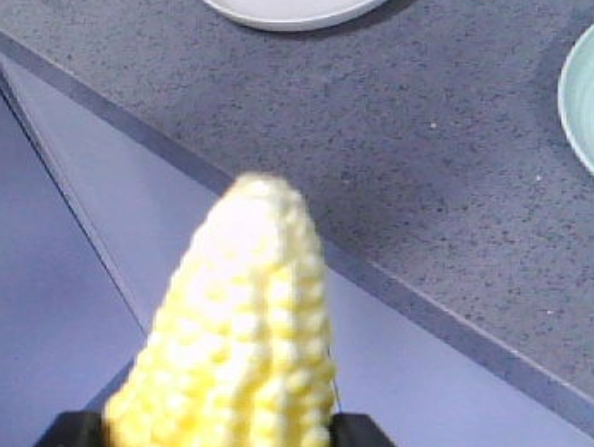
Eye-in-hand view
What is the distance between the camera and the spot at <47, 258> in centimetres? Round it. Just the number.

102

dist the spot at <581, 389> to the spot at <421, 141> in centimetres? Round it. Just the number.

18

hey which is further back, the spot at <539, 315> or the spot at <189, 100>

spot at <189, 100>

